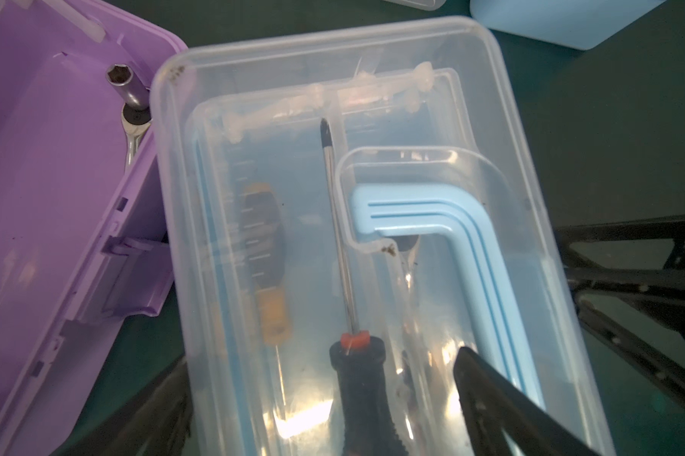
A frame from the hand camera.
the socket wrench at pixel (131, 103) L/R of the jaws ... Left
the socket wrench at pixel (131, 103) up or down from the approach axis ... Up
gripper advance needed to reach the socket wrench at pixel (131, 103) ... 13.8 cm
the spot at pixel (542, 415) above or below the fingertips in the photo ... Below
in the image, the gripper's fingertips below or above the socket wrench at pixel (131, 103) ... Below
